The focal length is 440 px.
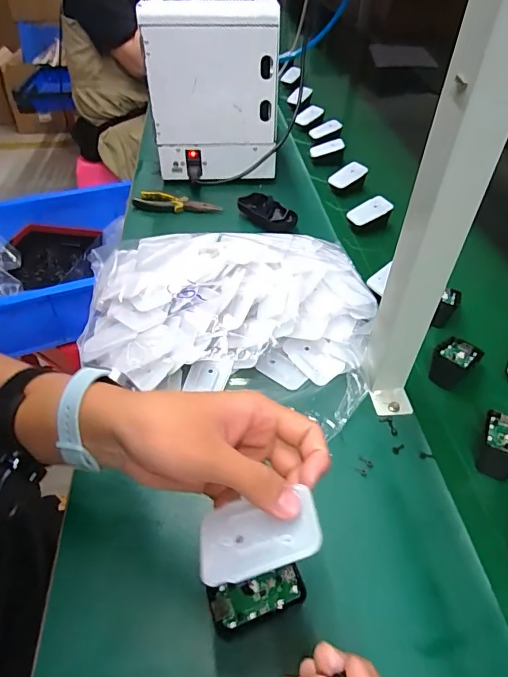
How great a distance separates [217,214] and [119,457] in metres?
0.54

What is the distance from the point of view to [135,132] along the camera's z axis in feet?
4.46

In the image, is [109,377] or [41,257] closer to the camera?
[109,377]

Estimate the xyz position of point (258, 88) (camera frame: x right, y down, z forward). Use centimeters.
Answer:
(0.7, -41.2, 72.0)

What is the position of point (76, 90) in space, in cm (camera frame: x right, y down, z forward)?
(-54.0, -75.6, 133.2)

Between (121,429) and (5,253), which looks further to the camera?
(5,253)

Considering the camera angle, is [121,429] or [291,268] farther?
[291,268]

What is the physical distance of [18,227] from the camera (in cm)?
102.3

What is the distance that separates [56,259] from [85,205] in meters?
0.15

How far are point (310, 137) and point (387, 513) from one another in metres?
0.87

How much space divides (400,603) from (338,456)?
0.13 m

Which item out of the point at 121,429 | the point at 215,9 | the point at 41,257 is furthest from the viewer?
the point at 41,257

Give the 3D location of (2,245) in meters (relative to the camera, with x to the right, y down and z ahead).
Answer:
(-0.544, -0.202, 0.945)

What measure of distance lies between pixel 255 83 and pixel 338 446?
23.66 inches

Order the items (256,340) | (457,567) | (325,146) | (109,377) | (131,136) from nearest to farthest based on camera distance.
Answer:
(109,377) → (457,567) → (256,340) → (325,146) → (131,136)

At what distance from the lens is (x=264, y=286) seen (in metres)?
0.53

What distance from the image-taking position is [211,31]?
2.192ft

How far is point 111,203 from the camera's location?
42.10 inches

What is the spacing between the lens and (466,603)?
340mm

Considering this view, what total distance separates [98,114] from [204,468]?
144.6 cm

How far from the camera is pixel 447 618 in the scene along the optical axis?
0.33 meters

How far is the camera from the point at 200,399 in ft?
0.89

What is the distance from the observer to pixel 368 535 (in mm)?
376
